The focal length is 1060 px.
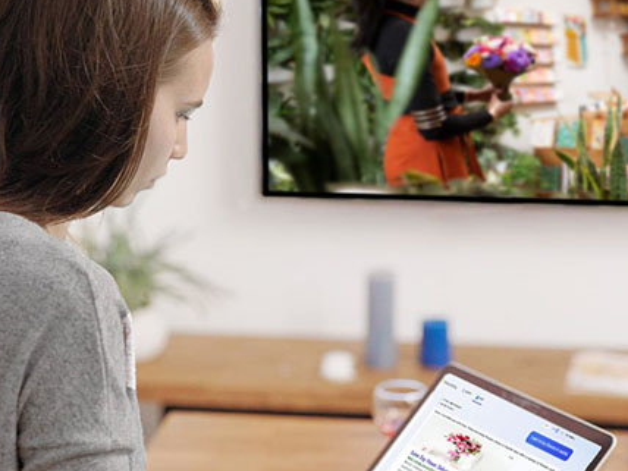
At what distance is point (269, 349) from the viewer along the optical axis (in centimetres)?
317

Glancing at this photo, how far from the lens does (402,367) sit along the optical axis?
2976mm

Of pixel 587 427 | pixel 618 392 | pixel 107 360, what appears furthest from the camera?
pixel 618 392

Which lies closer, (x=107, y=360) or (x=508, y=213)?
(x=107, y=360)

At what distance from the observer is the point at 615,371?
113 inches

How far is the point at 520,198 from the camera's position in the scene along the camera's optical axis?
3.02m

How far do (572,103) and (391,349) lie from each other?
85cm

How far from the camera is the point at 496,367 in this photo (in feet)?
9.83

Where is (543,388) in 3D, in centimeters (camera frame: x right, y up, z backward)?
(61, -40, -281)

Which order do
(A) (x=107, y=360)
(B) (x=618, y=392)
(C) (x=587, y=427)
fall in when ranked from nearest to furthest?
1. (A) (x=107, y=360)
2. (C) (x=587, y=427)
3. (B) (x=618, y=392)

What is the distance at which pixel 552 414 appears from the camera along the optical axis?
1459 millimetres

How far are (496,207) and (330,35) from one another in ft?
2.34

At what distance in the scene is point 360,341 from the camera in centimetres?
325

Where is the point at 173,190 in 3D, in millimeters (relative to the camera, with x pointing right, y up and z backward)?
(-426, 138, -3231)

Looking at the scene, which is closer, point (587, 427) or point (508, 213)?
point (587, 427)

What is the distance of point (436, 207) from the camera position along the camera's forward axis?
3168 millimetres

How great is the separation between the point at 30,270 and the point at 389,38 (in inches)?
86.6

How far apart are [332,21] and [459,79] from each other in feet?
1.29

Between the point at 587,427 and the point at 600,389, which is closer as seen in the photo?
the point at 587,427

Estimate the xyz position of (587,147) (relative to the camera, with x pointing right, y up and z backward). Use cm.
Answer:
(77, 25, -297)

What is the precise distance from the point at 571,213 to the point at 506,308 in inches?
13.6

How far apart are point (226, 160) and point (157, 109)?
2193mm

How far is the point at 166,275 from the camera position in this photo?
328 centimetres
